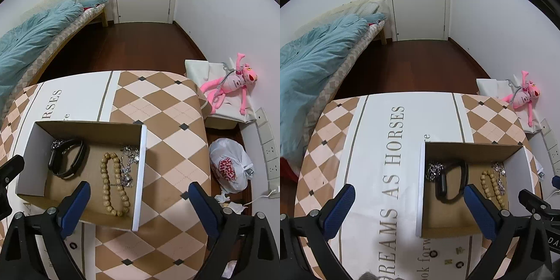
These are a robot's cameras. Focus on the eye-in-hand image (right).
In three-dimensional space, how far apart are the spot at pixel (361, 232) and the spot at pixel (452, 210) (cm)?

15.7 cm or so.

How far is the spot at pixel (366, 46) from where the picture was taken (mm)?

Approximately 758 mm.

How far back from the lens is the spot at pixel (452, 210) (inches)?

Estimated at 7.5 in.

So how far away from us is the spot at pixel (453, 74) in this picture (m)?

Somewhere near 1.174 m.

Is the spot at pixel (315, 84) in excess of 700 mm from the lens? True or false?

False.

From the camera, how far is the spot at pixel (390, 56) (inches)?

54.3 in or so.

